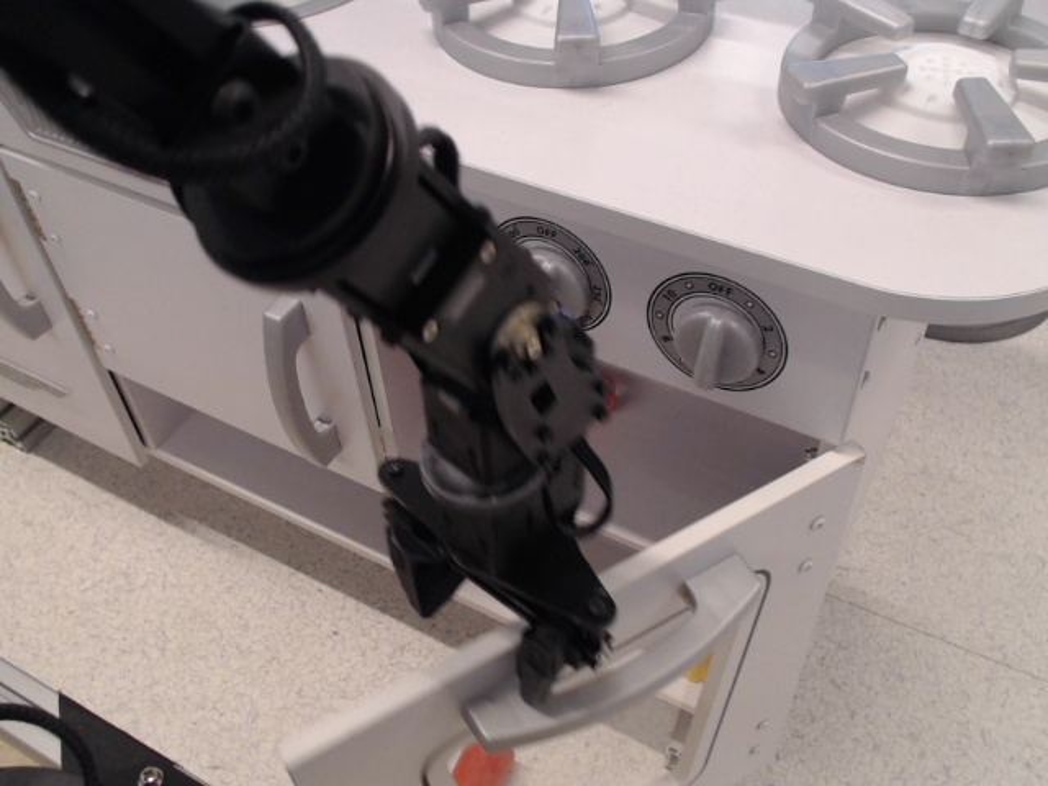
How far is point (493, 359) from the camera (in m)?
0.244
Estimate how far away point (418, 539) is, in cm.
36.0
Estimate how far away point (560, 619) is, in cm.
32.9
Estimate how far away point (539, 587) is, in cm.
32.5
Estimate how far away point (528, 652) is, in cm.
33.6
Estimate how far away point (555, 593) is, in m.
0.324
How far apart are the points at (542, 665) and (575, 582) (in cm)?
3.2
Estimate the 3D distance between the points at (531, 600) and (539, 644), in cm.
1.7
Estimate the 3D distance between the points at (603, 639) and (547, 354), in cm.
12.1
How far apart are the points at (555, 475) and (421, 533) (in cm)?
6.7
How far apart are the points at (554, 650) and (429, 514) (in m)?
0.063
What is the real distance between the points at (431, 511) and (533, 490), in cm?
6.1
